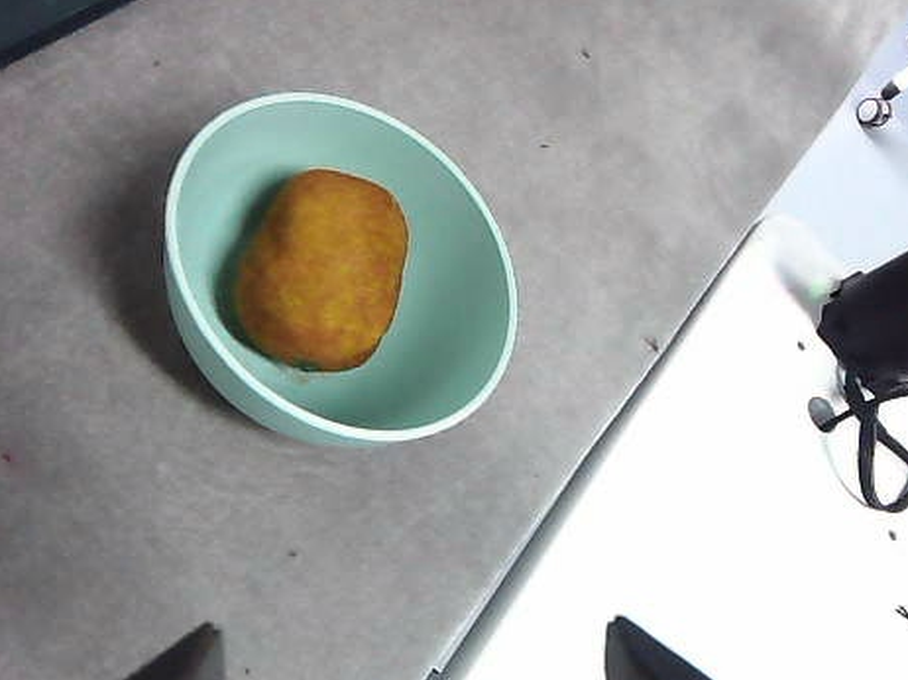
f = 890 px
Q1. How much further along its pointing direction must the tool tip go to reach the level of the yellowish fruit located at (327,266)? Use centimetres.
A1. 18.2 centimetres in the pointing direction.

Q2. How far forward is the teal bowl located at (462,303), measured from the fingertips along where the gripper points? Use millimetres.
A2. The teal bowl located at (462,303) is 213 millimetres ahead.

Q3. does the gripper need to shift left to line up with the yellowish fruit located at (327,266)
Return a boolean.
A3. True

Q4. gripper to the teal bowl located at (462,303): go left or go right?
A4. My answer: right.

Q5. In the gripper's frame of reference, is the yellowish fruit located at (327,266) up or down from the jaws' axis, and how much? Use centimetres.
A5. The up/down move of the end effector in its own frame that lines it up with the yellowish fruit located at (327,266) is 2.1 centimetres up.

